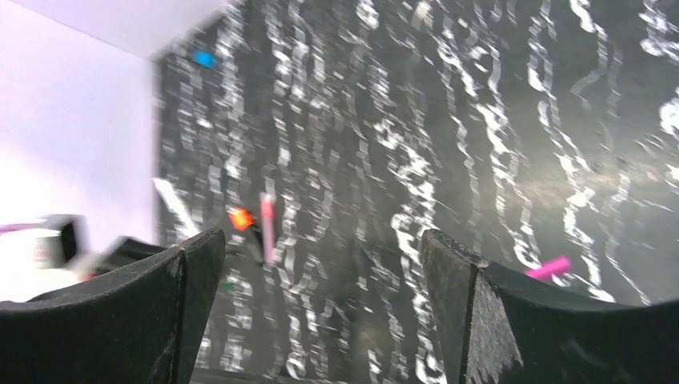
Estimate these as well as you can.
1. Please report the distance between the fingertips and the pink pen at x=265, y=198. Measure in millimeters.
450
